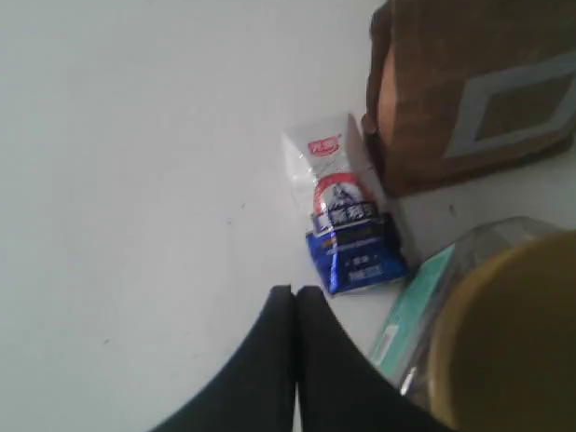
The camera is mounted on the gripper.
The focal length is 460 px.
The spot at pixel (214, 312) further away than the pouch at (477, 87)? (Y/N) Y.
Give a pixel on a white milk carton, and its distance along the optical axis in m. No white milk carton in view, so I can't say.
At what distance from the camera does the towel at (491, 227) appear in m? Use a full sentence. This photo doesn't show any towel.
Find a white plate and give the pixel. I don't see the white plate anywhere in the frame.
